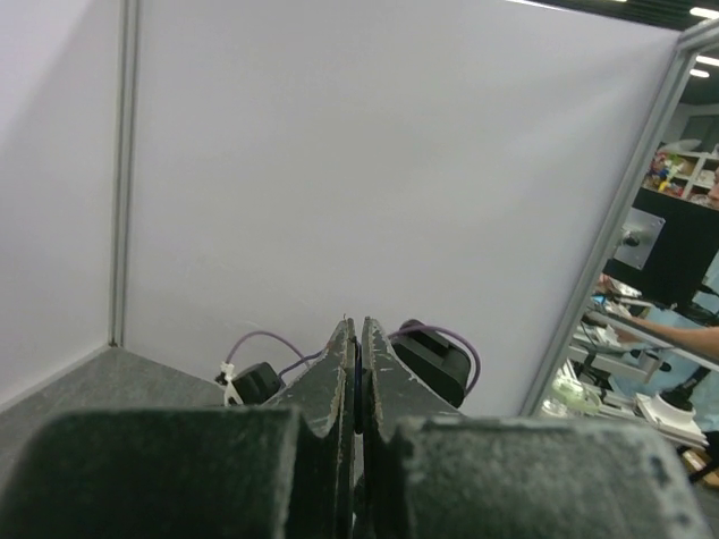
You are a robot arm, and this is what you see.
[request] What's the depth of pixel 573,117 in this frame?
A) 78 cm
B) 161 cm
[reply] A) 78 cm
[request] Is pixel 656,123 out past 31 cm from the camera?
A) No
B) Yes
[reply] B) Yes
[request] Pixel 653,267 — depth?
A) 184 cm
B) 90 cm
[reply] B) 90 cm
